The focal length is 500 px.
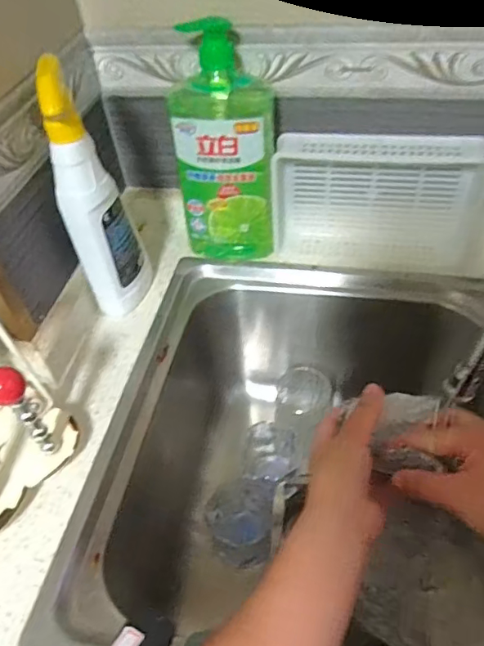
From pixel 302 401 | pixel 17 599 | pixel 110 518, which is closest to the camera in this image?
pixel 17 599

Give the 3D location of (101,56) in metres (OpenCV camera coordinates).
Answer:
(-0.156, -0.297, 0.559)

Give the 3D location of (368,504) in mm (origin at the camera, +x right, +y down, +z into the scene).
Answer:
(98, 141, 389)

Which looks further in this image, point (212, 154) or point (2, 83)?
point (212, 154)

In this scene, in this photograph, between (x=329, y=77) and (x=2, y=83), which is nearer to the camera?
(x=2, y=83)

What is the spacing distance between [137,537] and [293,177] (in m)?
0.440

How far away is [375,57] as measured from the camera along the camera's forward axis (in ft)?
1.656

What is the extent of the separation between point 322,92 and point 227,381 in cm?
37.0

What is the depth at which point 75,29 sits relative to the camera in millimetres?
523

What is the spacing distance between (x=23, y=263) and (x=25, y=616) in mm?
305

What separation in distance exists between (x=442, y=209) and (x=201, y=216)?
0.928 feet

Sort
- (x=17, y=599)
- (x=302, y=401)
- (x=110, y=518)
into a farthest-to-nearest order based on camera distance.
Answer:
(x=302, y=401) → (x=110, y=518) → (x=17, y=599)

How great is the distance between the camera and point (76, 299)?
0.557 metres

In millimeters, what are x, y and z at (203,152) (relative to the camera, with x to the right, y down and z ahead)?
(-42, -183, 538)

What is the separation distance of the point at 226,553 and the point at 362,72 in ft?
1.756

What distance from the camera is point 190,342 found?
23.66 inches

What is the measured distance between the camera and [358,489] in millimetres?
389

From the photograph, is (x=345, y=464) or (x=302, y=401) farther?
(x=302, y=401)

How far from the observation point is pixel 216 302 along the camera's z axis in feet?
2.051

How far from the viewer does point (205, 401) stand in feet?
2.150

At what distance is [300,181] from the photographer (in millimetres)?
600

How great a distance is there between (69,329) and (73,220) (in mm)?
125

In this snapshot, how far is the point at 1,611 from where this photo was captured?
0.386 meters
